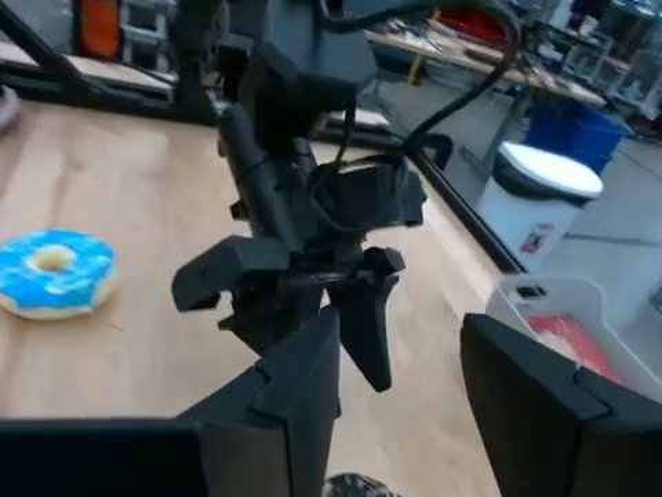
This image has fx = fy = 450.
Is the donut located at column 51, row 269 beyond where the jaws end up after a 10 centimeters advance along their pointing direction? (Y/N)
Y.
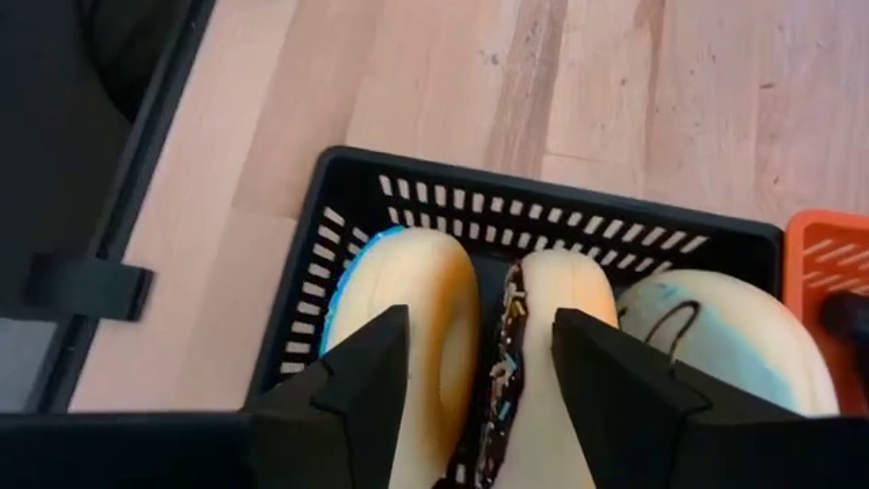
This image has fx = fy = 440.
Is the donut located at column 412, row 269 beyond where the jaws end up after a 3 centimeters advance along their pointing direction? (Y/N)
N.
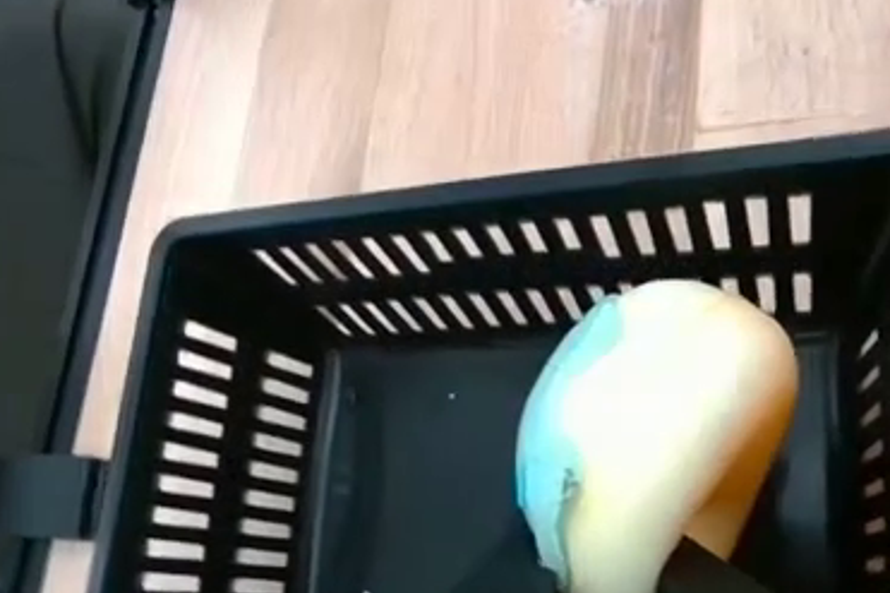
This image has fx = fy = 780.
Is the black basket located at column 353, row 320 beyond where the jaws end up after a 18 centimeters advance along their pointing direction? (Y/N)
N.
